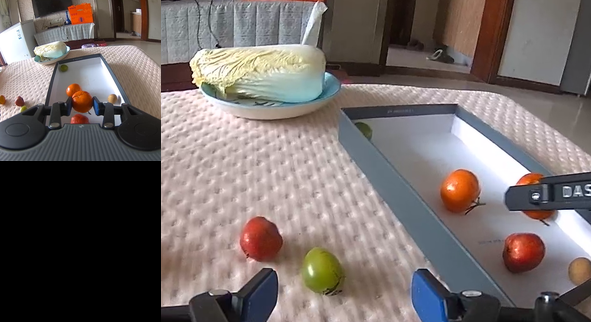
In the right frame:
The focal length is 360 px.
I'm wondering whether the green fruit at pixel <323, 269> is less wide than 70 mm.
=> Yes
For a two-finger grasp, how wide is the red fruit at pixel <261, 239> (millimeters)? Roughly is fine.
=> 32 mm
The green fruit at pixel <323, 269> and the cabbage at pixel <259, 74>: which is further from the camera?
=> The cabbage
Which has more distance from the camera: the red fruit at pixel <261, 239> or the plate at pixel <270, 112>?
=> The plate
